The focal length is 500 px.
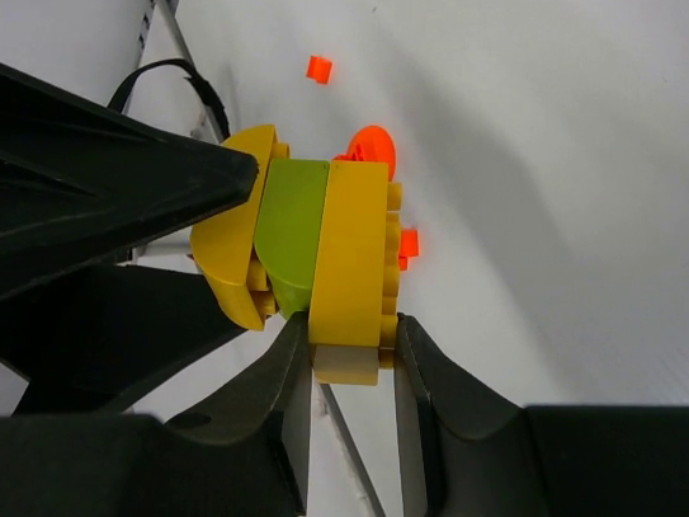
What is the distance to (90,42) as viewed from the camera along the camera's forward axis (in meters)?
0.673

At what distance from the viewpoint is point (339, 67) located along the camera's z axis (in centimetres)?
34.4

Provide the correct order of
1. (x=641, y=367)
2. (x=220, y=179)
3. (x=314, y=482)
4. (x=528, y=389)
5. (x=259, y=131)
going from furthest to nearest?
(x=314, y=482) > (x=528, y=389) > (x=641, y=367) > (x=259, y=131) > (x=220, y=179)

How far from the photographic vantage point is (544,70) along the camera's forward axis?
22.4 cm

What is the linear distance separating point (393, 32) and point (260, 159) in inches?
7.19

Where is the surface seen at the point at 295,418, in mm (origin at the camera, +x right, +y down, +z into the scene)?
(-9, 29, 91)

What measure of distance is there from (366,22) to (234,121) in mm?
200

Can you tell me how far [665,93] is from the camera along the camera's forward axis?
0.185 metres

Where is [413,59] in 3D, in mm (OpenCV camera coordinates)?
(40, -117, 289)

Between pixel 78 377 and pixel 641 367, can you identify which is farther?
pixel 641 367

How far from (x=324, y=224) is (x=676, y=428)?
0.119 m

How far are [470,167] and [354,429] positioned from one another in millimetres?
206

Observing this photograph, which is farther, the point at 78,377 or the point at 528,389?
the point at 528,389

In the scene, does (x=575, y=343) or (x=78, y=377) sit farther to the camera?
(x=575, y=343)

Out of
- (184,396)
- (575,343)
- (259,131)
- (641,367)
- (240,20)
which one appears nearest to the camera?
(259,131)

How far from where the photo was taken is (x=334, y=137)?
35.5cm

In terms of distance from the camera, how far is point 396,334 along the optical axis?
13.0 cm

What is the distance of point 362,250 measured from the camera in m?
0.142

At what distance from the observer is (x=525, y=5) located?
0.751 feet

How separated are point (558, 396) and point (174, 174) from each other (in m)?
0.196

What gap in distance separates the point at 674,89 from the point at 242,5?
38.0 cm

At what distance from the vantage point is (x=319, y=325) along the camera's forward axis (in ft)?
0.431

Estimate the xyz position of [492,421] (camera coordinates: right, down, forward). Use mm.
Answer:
(21, 23, 71)
